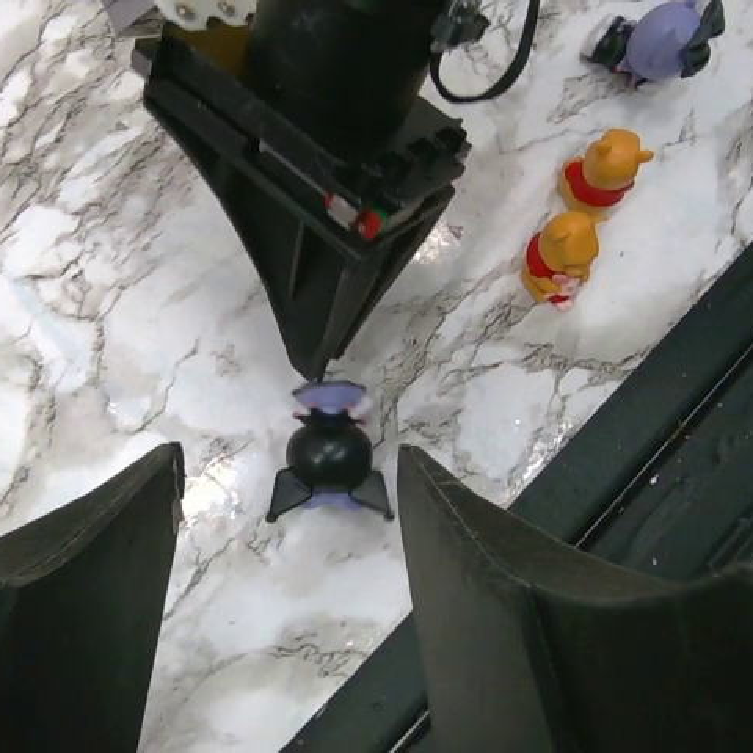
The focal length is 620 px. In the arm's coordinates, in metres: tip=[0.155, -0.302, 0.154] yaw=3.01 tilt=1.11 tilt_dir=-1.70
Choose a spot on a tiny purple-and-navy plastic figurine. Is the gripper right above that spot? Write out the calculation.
Tiny purple-and-navy plastic figurine: at (661, 47)
Spot straight below the gripper: (304, 490)
Gap right in the picture ≈ 0.170 m
Gap up in the picture ≈ 0.204 m
Picture right, in the arm's axes = (cos(yaw), sin(yaw)) = (cos(3.01), sin(3.01)) = (-0.991, 0.131)
Picture up, in the arm's axes = (-sin(yaw), cos(yaw)) = (-0.131, -0.991)
Move = gap right × picture right + gap up × picture up = 0.170 × (-0.991, 0.131) + 0.204 × (-0.131, -0.991) = (-0.195, -0.180) m
New position = tip + move = (0.155, -0.302) + (-0.195, -0.180) = (-0.040, -0.482) m
Length of the move = √((-0.195)² + (-0.180)²) = 0.265 m
Lined up (within 0.02 m)? 0.265 ≥ 0.02, so no
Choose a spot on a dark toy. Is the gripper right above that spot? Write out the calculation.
Dark toy: at (330, 454)
Spot straight below the gripper: (304, 490)
Gap right in the picture ≈ 0.010 m
Gap up in the picture ≈ 0.013 m
Picture right, in the arm's axes = (cos(yaw), sin(yaw)) = (cos(3.01), sin(3.01)) = (-0.991, 0.131)
Picture up, in the arm's axes = (-sin(yaw), cos(yaw)) = (-0.131, -0.991)
Move = gap right × picture right + gap up × picture up = 0.010 × (-0.991, 0.131) + 0.013 × (-0.131, -0.991) = (-0.012, -0.012) m
New position = tip + move = (0.155, -0.302) + (-0.012, -0.012) = (0.143, -0.314) m
Length of the move = √((-0.012)² + (-0.012)²) = 0.017 m
Lined up (within 0.02 m)? 0.017 < 0.02, so yes
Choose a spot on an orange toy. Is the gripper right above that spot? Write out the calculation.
Orange toy: at (595, 181)
Spot straight below the gripper: (304, 490)
Gap right in the picture ≈ 0.132 m
Gap up in the picture ≈ 0.136 m
Picture right, in the arm's axes = (cos(yaw), sin(yaw)) = (cos(3.01), sin(3.01)) = (-0.991, 0.131)
Picture up, in the arm's axes = (-sin(yaw), cos(yaw)) = (-0.131, -0.991)
Move = gap right × picture right + gap up × picture up = 0.132 × (-0.991, 0.131) + 0.136 × (-0.131, -0.991) = (-0.149, -0.117) m
New position = tip + move = (0.155, -0.302) + (-0.149, -0.117) = (0.006, -0.419) m
Length of the move = √((-0.149)² + (-0.117)²) = 0.189 m
Lined up (within 0.02 m)? 0.189 ≥ 0.02, so no
